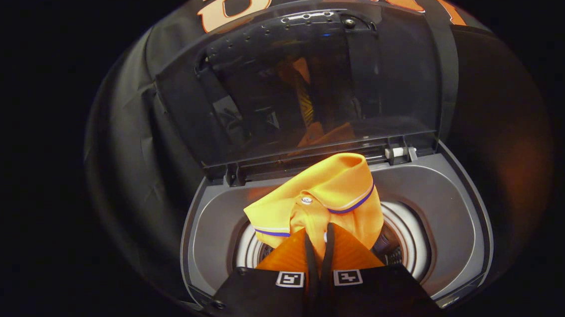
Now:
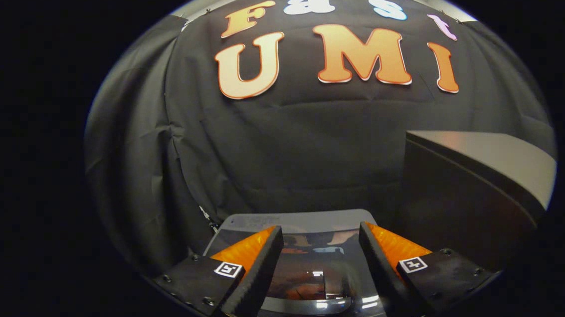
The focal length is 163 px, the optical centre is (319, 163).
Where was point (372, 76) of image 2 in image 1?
[381, 0]
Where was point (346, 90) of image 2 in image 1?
[355, 7]
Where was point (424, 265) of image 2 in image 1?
on the gripper
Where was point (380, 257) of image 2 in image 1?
on the gripper
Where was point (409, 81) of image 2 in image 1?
[422, 10]
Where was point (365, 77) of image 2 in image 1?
out of view
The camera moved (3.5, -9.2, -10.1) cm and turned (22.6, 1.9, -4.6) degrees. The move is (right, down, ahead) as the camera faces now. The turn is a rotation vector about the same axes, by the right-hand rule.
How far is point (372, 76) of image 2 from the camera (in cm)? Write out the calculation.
In image 1: (381, 0)
Lens distortion: too large to triangulate
Depth: about 48.6 cm
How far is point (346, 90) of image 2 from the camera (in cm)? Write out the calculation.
In image 1: (355, 7)
Lens distortion: too large to triangulate
Depth: about 51.1 cm
